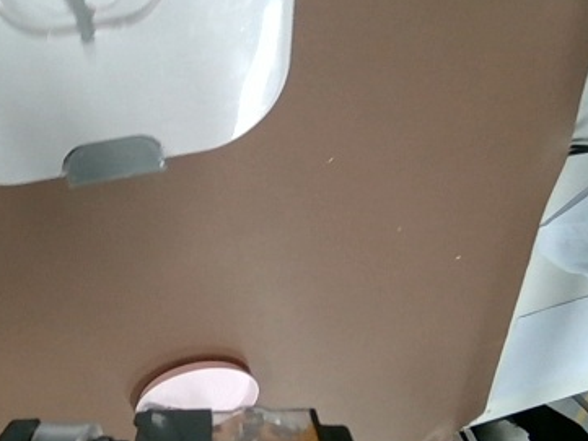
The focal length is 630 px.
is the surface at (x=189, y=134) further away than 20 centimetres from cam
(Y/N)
Y.
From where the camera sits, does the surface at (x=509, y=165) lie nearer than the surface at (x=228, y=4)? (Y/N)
N.
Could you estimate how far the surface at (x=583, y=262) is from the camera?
96.8 centimetres.
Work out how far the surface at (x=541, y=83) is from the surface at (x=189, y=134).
roughly 44.0 centimetres
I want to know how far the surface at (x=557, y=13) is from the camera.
It's 63.1 centimetres away.
